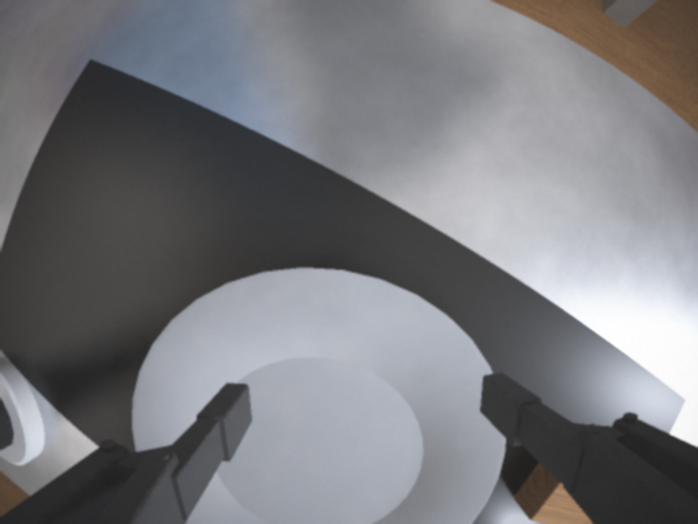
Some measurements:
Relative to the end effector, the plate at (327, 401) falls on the left.
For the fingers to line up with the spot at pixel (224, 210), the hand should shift seventy-three millimetres left.
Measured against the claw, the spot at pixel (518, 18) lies right.
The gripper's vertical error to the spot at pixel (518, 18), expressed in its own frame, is two hundred twenty-four millimetres up.
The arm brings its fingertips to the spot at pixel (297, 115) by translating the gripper thirty-four millimetres left, one hundred thirty-three millimetres up and sixty millimetres forward.
